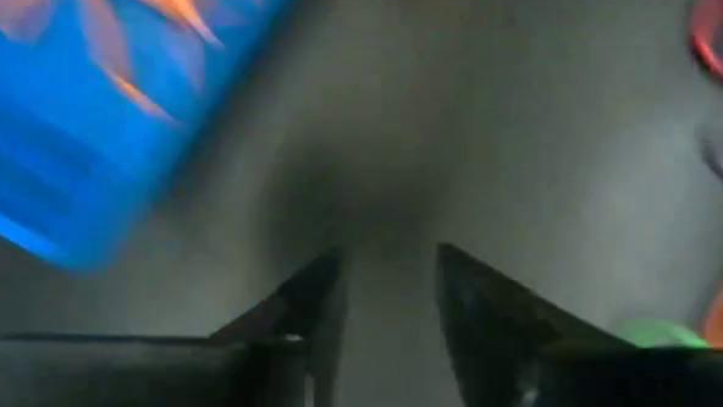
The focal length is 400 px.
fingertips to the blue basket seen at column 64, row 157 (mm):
117
